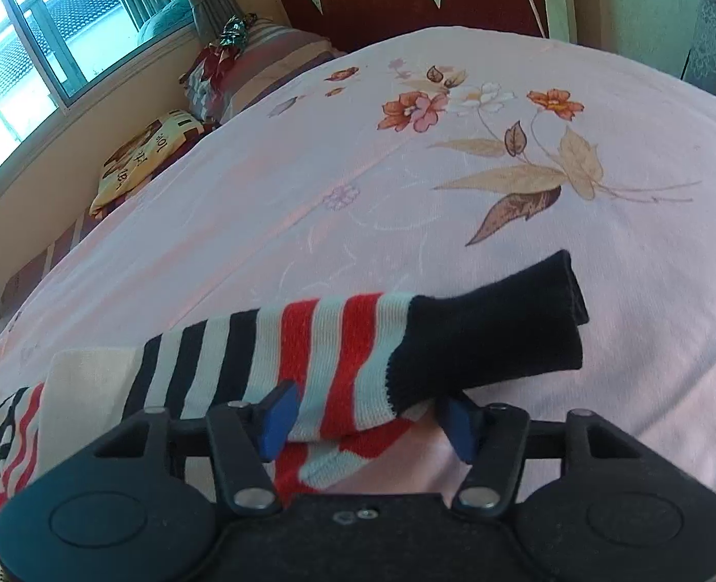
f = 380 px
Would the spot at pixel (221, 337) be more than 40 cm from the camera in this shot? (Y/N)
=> N
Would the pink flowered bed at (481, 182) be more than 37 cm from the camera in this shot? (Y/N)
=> N
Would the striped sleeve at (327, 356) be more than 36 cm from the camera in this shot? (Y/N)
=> N
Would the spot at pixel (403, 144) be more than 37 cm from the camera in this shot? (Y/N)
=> N
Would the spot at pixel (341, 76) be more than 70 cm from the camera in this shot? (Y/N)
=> N
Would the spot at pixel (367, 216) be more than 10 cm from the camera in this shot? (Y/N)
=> Y
